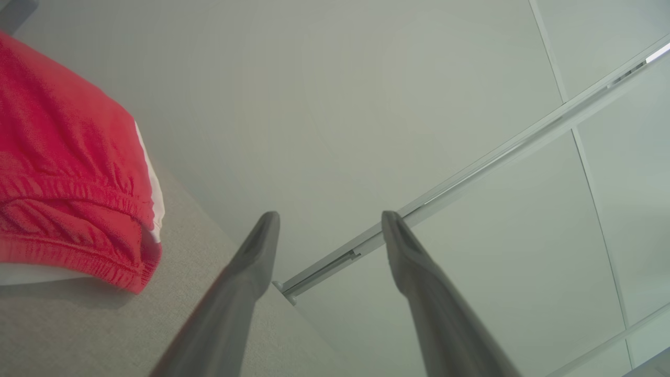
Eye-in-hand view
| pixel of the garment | [63, 173] |
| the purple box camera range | no purple box in view |
